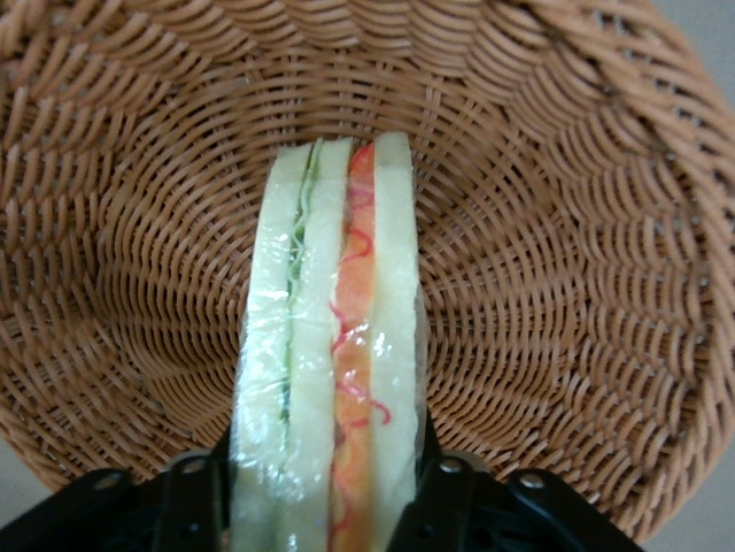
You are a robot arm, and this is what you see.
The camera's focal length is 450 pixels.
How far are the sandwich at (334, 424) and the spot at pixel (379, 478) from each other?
0.02 metres

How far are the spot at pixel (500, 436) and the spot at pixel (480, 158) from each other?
0.13 metres

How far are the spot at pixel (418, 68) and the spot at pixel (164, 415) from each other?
0.21 metres

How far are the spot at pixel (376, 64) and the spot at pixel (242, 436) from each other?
0.13 metres

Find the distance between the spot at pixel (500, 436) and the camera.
0.21 metres

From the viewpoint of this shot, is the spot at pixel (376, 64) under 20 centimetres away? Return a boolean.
true

